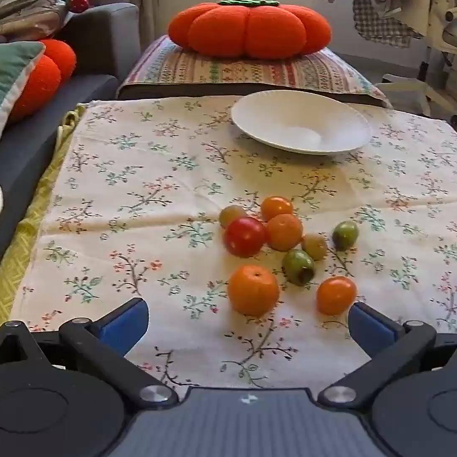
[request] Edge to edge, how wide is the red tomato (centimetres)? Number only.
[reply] 3.8
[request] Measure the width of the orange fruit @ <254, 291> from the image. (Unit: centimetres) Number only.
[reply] 4.2
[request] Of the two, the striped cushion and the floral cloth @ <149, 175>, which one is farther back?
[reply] striped cushion
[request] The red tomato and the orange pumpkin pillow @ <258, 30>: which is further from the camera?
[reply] orange pumpkin pillow
